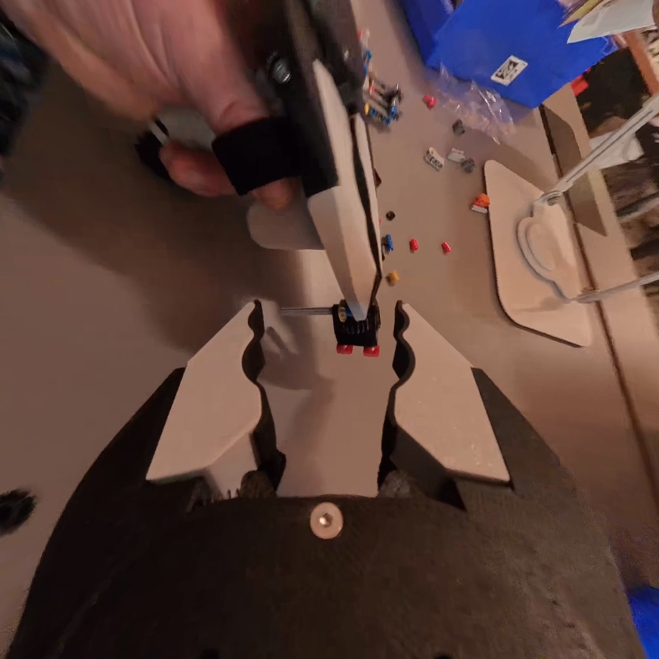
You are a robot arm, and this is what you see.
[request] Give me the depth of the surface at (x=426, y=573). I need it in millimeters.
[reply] ~43 millimeters.
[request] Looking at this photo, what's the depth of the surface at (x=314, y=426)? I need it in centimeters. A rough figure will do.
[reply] ~17 centimeters.
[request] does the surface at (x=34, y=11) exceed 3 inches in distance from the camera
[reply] Yes.
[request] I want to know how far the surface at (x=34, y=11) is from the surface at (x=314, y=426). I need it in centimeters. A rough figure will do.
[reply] ~22 centimeters.
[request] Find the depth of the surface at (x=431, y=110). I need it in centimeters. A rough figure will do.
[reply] ~33 centimeters.
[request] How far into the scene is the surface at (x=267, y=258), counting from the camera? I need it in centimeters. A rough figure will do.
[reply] ~19 centimeters.
